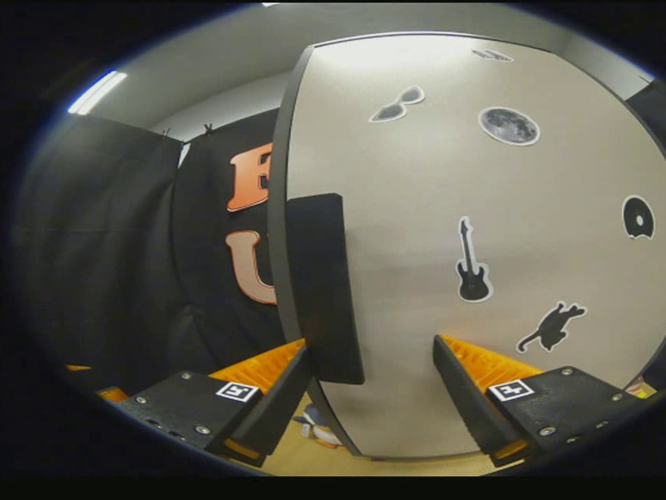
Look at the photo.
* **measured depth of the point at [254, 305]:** 1037 millimeters.
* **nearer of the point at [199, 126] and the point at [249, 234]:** The point at [249, 234].
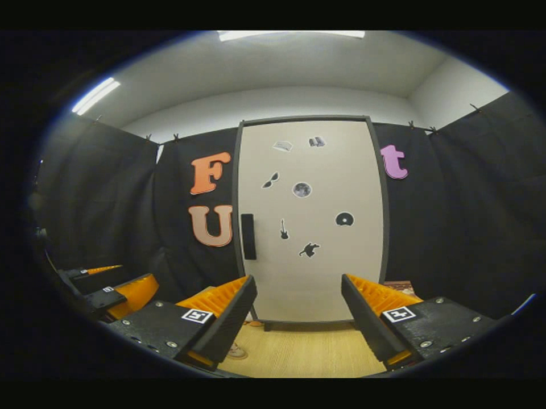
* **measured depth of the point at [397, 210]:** 1030 millimeters.
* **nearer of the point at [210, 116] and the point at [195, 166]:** The point at [195, 166].
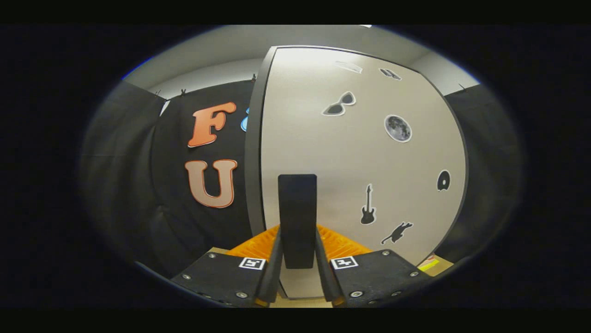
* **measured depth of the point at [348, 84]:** 172 millimeters.
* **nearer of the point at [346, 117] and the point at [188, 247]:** The point at [346, 117].
